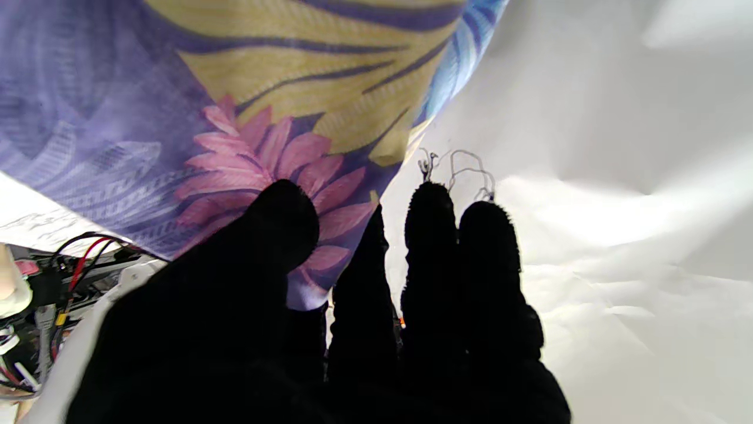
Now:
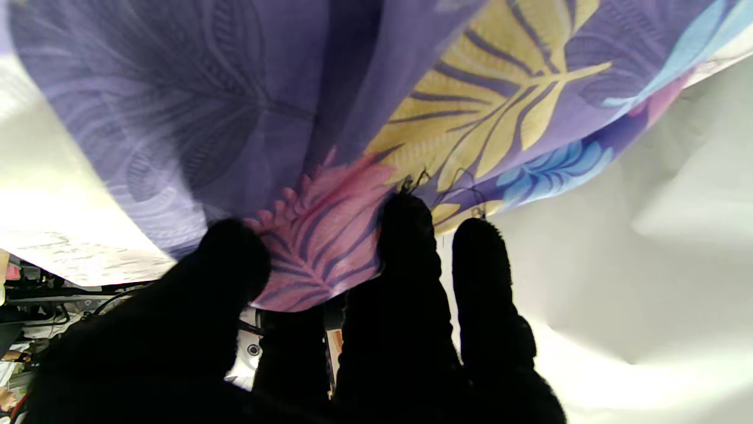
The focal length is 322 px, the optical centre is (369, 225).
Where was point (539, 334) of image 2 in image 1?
[547, 189]
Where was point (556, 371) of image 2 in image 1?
[567, 220]
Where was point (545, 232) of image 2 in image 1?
[542, 77]
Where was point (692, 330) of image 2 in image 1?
[710, 142]
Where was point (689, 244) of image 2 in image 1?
[707, 45]
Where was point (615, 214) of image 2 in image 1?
[620, 33]
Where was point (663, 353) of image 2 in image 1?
[679, 174]
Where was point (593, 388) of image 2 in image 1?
[606, 227]
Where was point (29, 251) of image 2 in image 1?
[3, 231]
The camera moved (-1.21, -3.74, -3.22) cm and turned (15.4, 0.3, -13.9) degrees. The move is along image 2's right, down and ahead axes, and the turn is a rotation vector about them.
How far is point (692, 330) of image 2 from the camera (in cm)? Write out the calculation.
In image 1: (710, 142)
Lens distortion: too large to triangulate
Depth ≈ 48.2 cm
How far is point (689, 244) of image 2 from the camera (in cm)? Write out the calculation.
In image 1: (707, 45)
Lens distortion: too large to triangulate
Depth ≈ 50.2 cm
